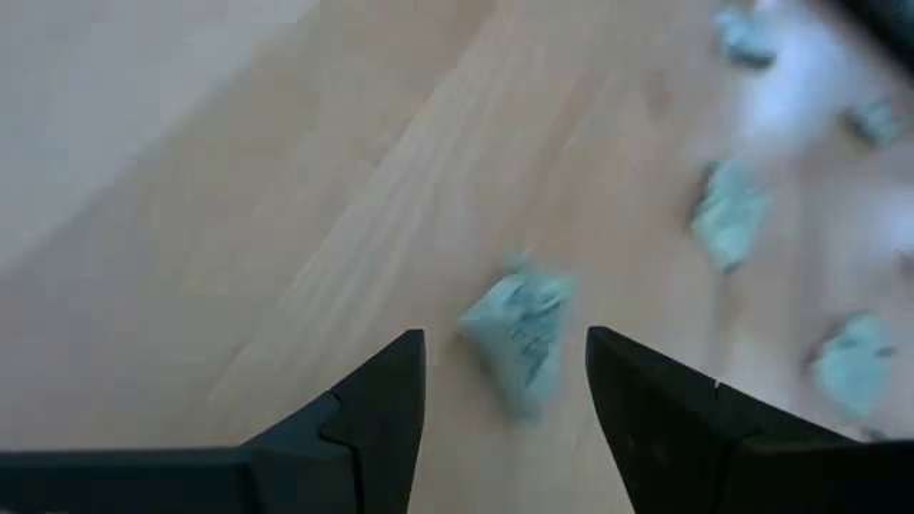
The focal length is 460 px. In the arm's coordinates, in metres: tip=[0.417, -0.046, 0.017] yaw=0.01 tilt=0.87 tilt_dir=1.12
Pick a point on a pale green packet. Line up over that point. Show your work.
Pale green packet: pixel (517, 331)
Where the gripper would land: (465, 357)
Offset right in the picture: about 0.013 m
Offset up in the picture: about 0.008 m
Picture right, in the arm's axes = (cos(yaw), sin(yaw)) = (cos(0.01), sin(0.01)) = (1.000, 0.010)
Picture up, in the arm's axes = (-sin(yaw), cos(yaw)) = (-0.010, 1.000)
Move = offset right * picture right + offset up * picture up = 0.013 * (1.000, 0.010) + 0.008 * (-0.010, 1.000) = (0.013, 0.008) m
Target = tip + move = (0.417, -0.046) + (0.013, 0.008) = (0.430, -0.038) m
Length of the move = sqrt(0.013^2 + 0.008^2) = 0.015 m
Already lined up (within 0.02 m)? 0.015 < 0.02, so yes
